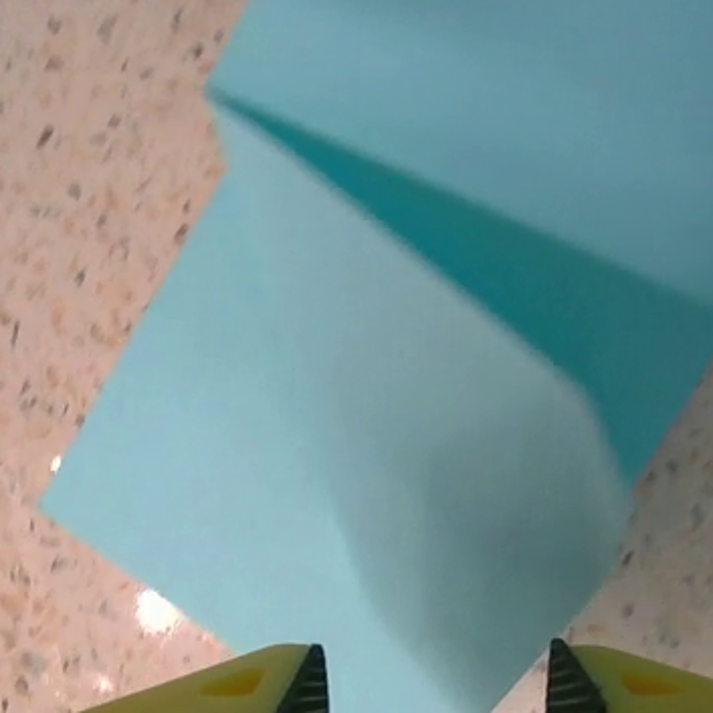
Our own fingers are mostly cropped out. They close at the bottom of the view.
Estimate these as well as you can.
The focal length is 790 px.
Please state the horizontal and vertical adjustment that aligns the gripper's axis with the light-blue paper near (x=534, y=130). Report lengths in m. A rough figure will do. 0.02 to the right / 0.05 up
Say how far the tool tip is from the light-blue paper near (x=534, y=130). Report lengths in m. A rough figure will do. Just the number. 0.10
